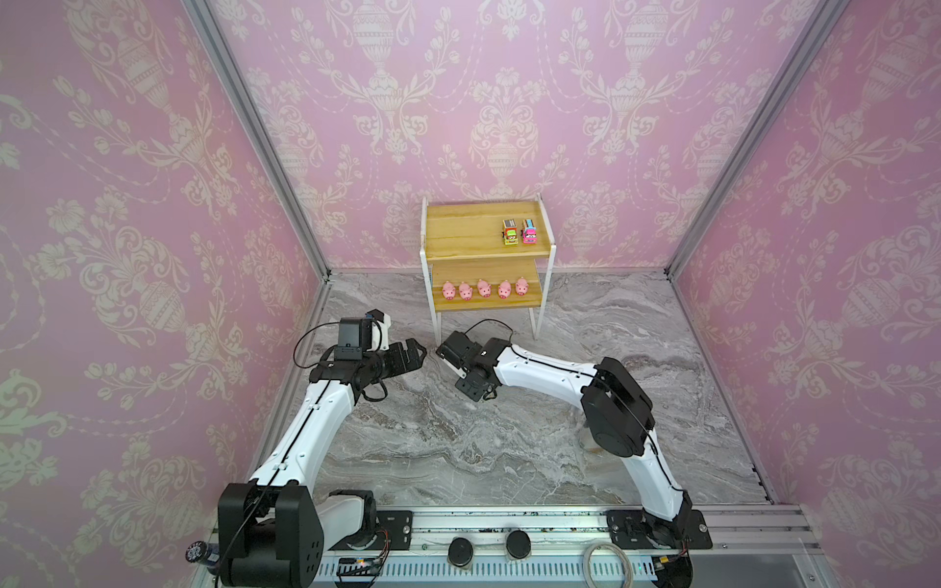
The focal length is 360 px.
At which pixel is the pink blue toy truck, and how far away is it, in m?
(529, 233), 0.811 m
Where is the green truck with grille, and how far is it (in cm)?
(509, 232), 81.0 cm
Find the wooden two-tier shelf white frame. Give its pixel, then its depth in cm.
(483, 254), 81.2 cm
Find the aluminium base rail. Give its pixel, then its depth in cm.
(358, 530), 64.0 cm
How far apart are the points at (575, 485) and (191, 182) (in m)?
1.013
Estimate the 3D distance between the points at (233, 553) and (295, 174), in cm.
90.1
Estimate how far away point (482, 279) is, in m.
0.973
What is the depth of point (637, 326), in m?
1.094
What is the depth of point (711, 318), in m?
1.099
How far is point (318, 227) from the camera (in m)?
1.141
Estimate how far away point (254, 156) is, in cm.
91.5
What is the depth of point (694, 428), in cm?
89.9
